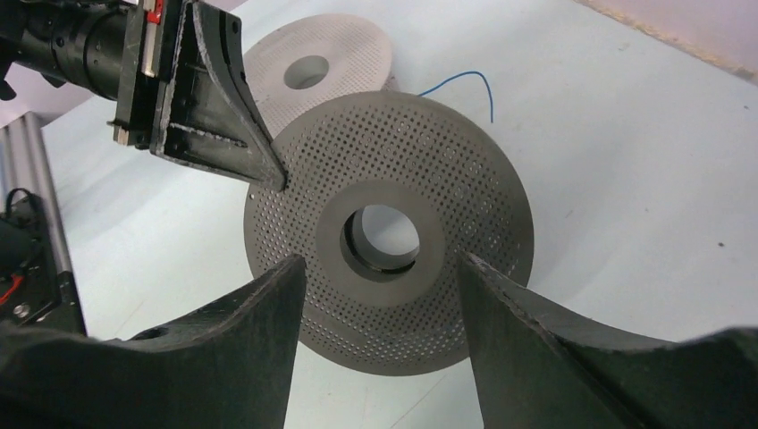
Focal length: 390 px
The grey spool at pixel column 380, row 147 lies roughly 11.0 cm from the fingertips.
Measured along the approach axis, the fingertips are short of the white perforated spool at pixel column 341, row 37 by 36.4 cm.
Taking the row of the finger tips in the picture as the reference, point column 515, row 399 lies below it.
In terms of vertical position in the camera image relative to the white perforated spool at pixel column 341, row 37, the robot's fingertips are further down.
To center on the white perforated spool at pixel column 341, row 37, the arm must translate left.
